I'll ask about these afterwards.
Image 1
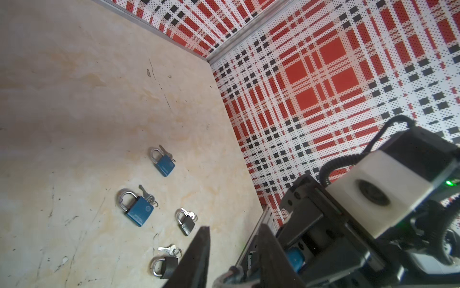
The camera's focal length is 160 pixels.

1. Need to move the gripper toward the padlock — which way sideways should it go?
left
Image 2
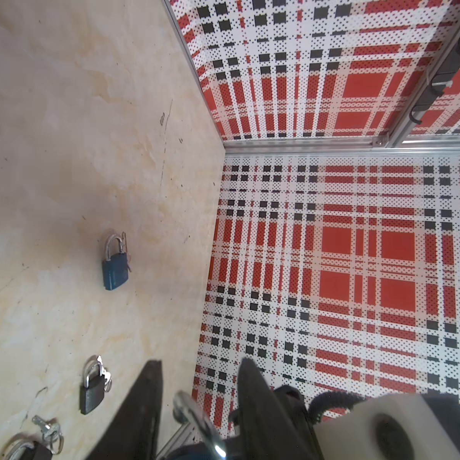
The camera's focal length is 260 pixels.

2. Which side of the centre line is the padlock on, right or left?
left
